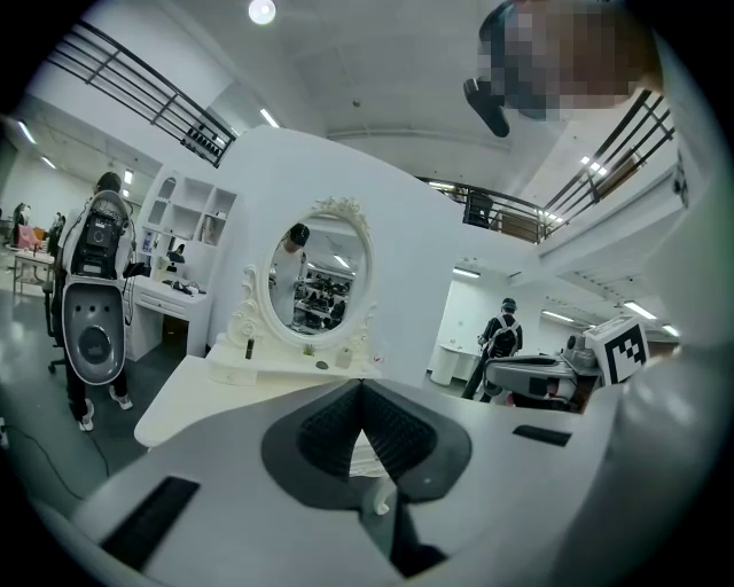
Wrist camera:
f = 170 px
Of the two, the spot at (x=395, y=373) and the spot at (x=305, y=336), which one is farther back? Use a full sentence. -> Between the spot at (x=395, y=373) and the spot at (x=305, y=336), the greater distance from the camera belongs to the spot at (x=395, y=373).
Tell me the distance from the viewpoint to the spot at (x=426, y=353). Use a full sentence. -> The spot at (x=426, y=353) is at a depth of 106.0 cm.
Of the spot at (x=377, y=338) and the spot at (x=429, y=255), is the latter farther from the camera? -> Yes.
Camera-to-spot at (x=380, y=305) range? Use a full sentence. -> The distance between the camera and the spot at (x=380, y=305) comes out to 98.1 cm.
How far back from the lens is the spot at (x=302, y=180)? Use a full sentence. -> The range from the camera to the spot at (x=302, y=180) is 145.4 cm.
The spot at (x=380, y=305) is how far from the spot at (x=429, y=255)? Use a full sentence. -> Measured in 3D, the distance from the spot at (x=429, y=255) to the spot at (x=380, y=305) is 47.0 cm.
